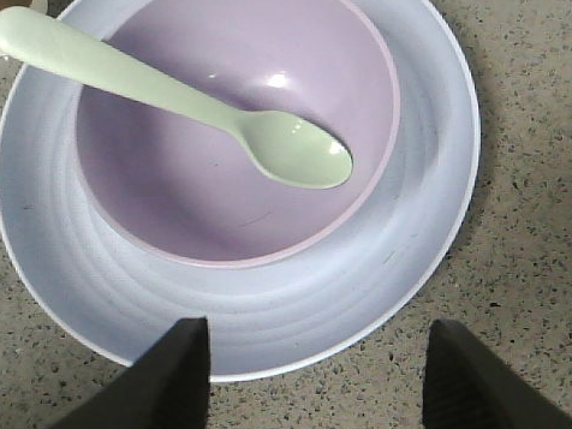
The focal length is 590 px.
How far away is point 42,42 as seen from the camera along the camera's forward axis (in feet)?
0.748

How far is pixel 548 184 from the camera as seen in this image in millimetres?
263

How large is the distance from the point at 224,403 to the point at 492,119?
7.00 inches

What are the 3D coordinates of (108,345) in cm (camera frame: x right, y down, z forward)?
(-6.8, 5.1, 23.6)

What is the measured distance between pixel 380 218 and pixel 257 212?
56 mm

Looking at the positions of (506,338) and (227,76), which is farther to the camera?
(227,76)

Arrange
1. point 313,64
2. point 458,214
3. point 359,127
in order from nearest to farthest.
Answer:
point 458,214, point 359,127, point 313,64

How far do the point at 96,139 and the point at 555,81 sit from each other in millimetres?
212

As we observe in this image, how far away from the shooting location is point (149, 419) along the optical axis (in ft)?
0.268

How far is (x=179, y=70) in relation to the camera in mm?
287

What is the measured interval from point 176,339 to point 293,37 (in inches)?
8.19

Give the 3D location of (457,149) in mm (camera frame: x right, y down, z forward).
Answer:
(74, -28, 252)

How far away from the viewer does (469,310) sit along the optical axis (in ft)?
0.814

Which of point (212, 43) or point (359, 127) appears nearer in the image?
point (359, 127)

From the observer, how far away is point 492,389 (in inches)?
3.44

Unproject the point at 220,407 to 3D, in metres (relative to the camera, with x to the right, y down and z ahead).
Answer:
(-0.027, 0.080, 0.249)

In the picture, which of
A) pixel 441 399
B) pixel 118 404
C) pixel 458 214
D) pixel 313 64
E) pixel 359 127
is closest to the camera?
pixel 118 404

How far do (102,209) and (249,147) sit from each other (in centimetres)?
6.7

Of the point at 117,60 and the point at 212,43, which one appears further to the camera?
the point at 212,43

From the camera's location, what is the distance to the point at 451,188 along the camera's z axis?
246 mm

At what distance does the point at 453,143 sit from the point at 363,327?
0.294 ft

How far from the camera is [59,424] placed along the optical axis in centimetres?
8.0

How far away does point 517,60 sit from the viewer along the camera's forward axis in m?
0.288
